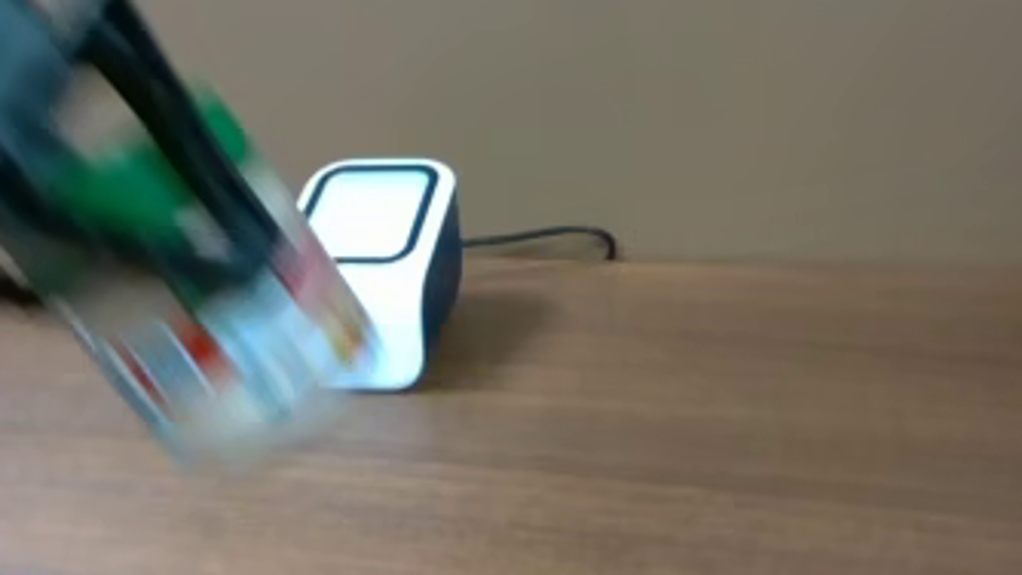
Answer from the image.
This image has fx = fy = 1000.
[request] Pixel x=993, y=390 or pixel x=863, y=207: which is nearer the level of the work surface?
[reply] Pixel x=993, y=390.
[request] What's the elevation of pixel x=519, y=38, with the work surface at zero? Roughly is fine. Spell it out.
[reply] Fifteen centimetres.
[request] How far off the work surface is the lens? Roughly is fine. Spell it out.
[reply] Twenty-six centimetres.
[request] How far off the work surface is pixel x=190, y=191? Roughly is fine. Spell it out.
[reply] Nineteen centimetres.
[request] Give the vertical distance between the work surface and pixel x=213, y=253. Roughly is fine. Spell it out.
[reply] Eighteen centimetres.
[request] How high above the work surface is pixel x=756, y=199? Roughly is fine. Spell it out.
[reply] Four centimetres.
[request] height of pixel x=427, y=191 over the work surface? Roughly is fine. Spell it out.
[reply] Eight centimetres.
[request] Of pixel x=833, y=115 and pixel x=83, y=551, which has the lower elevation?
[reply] Pixel x=83, y=551.
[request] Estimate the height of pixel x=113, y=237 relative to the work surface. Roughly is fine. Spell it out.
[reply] Nineteen centimetres.
